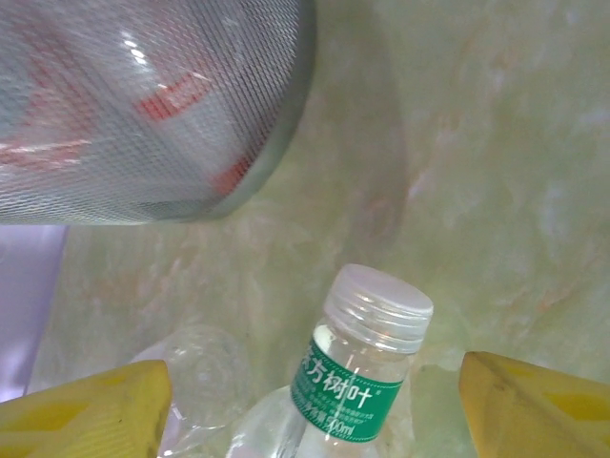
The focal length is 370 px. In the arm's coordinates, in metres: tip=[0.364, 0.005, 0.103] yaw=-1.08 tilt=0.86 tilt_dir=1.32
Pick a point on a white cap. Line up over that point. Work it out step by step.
White cap: at (372, 304)
Going straight down, the gripper lands at: (411, 340)
Offset right in the image ≈ -0.010 m
Offset up in the image ≈ 0.013 m
Image right, in the arm's axes = (cos(yaw), sin(yaw)) = (cos(-1.08), sin(-1.08)) = (0.471, -0.882)
Image up, in the arm's axes = (-sin(yaw), cos(yaw)) = (0.882, 0.471)
Move = offset right × image right + offset up × image up = -0.010 × (0.471, -0.882) + 0.013 × (0.882, 0.471) = (0.007, 0.015) m
Goal = tip + move = (0.364, 0.005) + (0.007, 0.015) = (0.371, 0.020) m
Length of the move = √(0.007² + 0.015²) = 0.017 m
Already lined up (within 0.02 m)? 0.017 < 0.02, so yes
